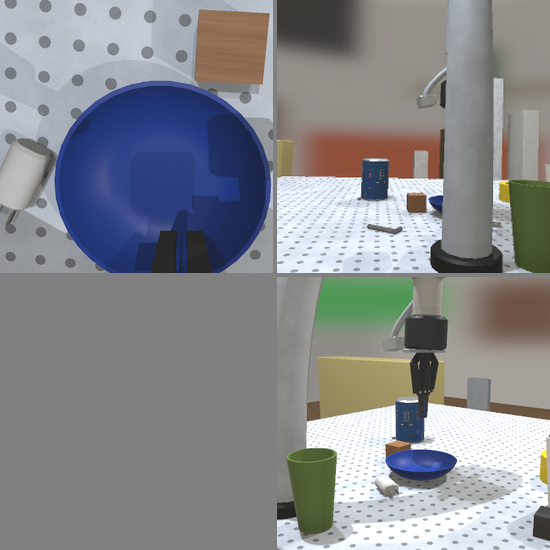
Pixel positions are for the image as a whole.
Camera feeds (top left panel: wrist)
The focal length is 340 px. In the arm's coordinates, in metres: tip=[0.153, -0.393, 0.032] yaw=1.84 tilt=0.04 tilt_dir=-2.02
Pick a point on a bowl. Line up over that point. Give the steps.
Bowl: at (161, 176)
Where the gripper would land: (186, 167)
Gap right in the picture ≈ -0.019 m
Gap up in the picture ≈ -0.007 m
Picture right, in the arm's axes = (cos(yaw), sin(yaw)) = (cos(1.84), sin(1.84)) = (-0.266, 0.964)
Picture up, in the arm's axes = (-sin(yaw), cos(yaw)) = (-0.964, -0.266)
Move = gap right · picture right + gap up · picture up = -0.019 · (-0.266, 0.964) + (-0.007) · (-0.964, -0.266) = (0.012, -0.016) m
Target = tip + move = (0.153, -0.393) + (0.012, -0.016) = (0.165, -0.409) m
Distance to move = √(0.012² + (-0.016)²) = 0.02000 m
Lined up before moving (within 0.02 m)? 0.02000 ≥ 0.02, so no
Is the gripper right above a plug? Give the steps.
Plug: at (20, 176)
Where the gripper would land: (186, 167)
Gap right in the picture ≈ -0.112 m
Gap up in the picture ≈ -0.003 m
Picture right, in the arm's axes = (cos(yaw), sin(yaw)) = (cos(1.84), sin(1.84)) = (-0.266, 0.964)
Picture up, in the arm's axes = (-sin(yaw), cos(yaw)) = (-0.964, -0.266)
Move = gap right · picture right + gap up · picture up = -0.112 · (-0.266, 0.964) + (-0.003) · (-0.964, -0.266) = (0.033, -0.107) m
Target = tip + move = (0.153, -0.393) + (0.033, -0.107) = (0.186, -0.500) m
Distance to move = √(0.033² + (-0.107)²) = 0.112 m
Lined up (within 0.02 m)? 0.112 ≥ 0.02, so no
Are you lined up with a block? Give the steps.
Block: at (231, 46)
Where the gripper would land: (186, 167)
Gap right in the picture ≈ 0.025 m
Gap up in the picture ≈ 0.080 m
Picture right, in the arm's axes = (cos(yaw), sin(yaw)) = (cos(1.84), sin(1.84)) = (-0.266, 0.964)
Picture up, in the arm's axes = (-sin(yaw), cos(yaw)) = (-0.964, -0.266)
Move = gap right · picture right + gap up · picture up = 0.025 · (-0.266, 0.964) + 0.080 · (-0.964, -0.266) = (-0.084, 0.003) m
Target = tip + move = (0.153, -0.393) + (-0.084, 0.003) = (0.069, -0.390) m
Distance to move = √((-0.084)² + 0.003²) = 0.084 m
Lined up (within 0.02 m)? 0.084 ≥ 0.02, so no
